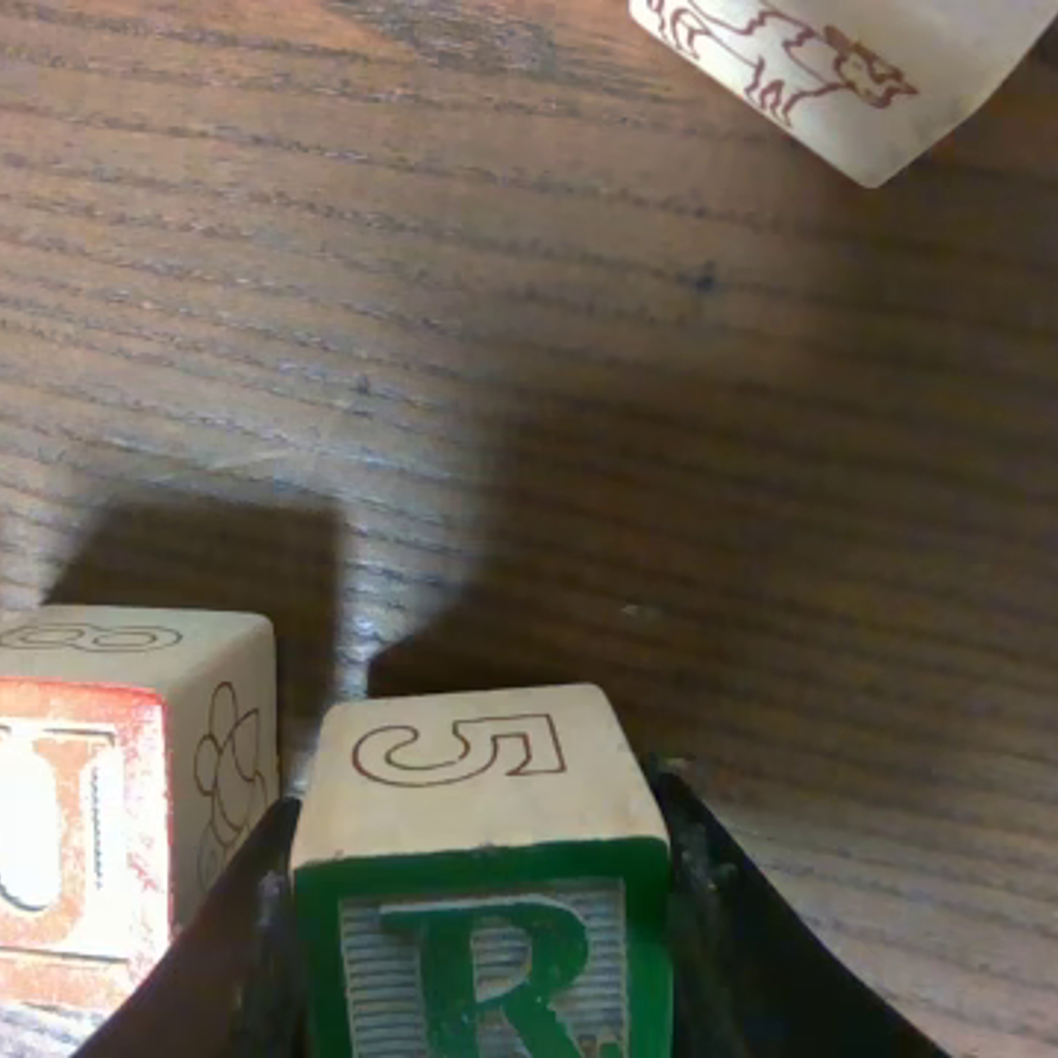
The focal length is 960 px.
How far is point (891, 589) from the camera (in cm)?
10.1
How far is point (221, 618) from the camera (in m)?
0.107
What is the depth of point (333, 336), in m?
0.105
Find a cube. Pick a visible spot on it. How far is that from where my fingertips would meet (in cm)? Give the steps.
Where the fingertips would meet: at (450, 875), depth ≈ 9.5 cm
Cube: at (477, 847), depth ≈ 7.4 cm
Ahead = object depth − fingertip depth = 7.4 − 9.5 = -2.1 cm
Right of the fingertips ≈ 0.2 cm
Down from the fingertips ≈ -1.0 cm
Total distance = √(ahead² + right² + down²) = √((-2.1)² + 0.2² + (-1.0)²) = 2.3 cm
